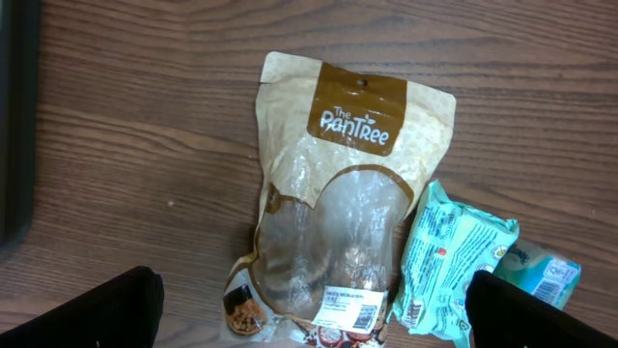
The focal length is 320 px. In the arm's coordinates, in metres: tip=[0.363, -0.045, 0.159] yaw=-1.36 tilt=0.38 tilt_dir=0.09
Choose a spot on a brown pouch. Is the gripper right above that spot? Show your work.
Brown pouch: at (338, 194)
Where the gripper would land: (300, 207)
Gap right in the image ≈ 0.028 m
Gap up in the image ≈ 0.007 m
Image right, in the arm's axes = (cos(yaw), sin(yaw)) = (cos(-1.36), sin(-1.36)) = (0.209, -0.978)
Image up, in the arm's axes = (-sin(yaw), cos(yaw)) = (0.978, 0.209)
Move = gap right × image right + gap up × image up = 0.028 × (0.209, -0.978) + 0.007 × (0.978, 0.209) = (0.013, -0.026) m
New position = tip + move = (0.363, -0.045) + (0.013, -0.026) = (0.376, -0.071) m
Distance to move = √(0.013² + (-0.026)²) = 0.029 m
Lined up (within 0.02 m)? 0.029 ≥ 0.02, so no
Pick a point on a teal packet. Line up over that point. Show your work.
Teal packet: at (449, 255)
Where the gripper would land: (300, 207)
Gap right in the image ≈ 0.114 m
Gap up in the image ≈ -0.039 m
Image right, in the arm's axes = (cos(yaw), sin(yaw)) = (cos(-1.36), sin(-1.36)) = (0.209, -0.978)
Image up, in the arm's axes = (-sin(yaw), cos(yaw)) = (0.978, 0.209)
Move = gap right × image right + gap up × image up = 0.114 × (0.209, -0.978) + (-0.039) × (0.978, 0.209) = (-0.014, -0.120) m
New position = tip + move = (0.363, -0.045) + (-0.014, -0.120) = (0.349, -0.165) m
Distance to move = √((-0.014)² + (-0.120)²) = 0.121 m
Already lined up (within 0.02 m)? 0.121 ≥ 0.02, so no
